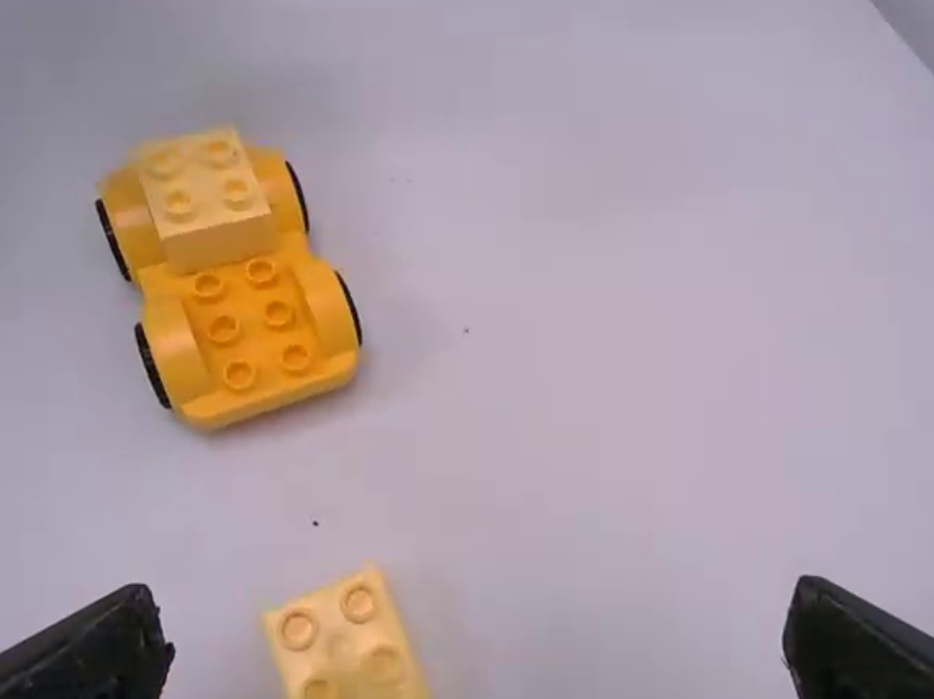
the move, not forward, that aims the claw at the yellow plastic block @ 354,678, in cm? Answer in JSON. Use signs: + is right and down.
Answer: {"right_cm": -2.9, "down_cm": 5.8}
Should the jaws be shifted right to match up with the pale-yellow studded block @ 212,215? Answer in JSON.
Answer: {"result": false}
What is the depth value of the yellow plastic block @ 354,678, in cm? Answer in JSON.
Answer: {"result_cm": 15.3}
How far away does the pale-yellow studded block @ 212,215 sit from the point where this was shot, in cm? Answer in JSON.
Answer: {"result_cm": 18.2}
Along the gripper's own up/down axis, how far is the pale-yellow studded block @ 212,215 from the gripper's pointing line, in cm? Answer in JSON. Positive means down.
Answer: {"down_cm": -3.6}
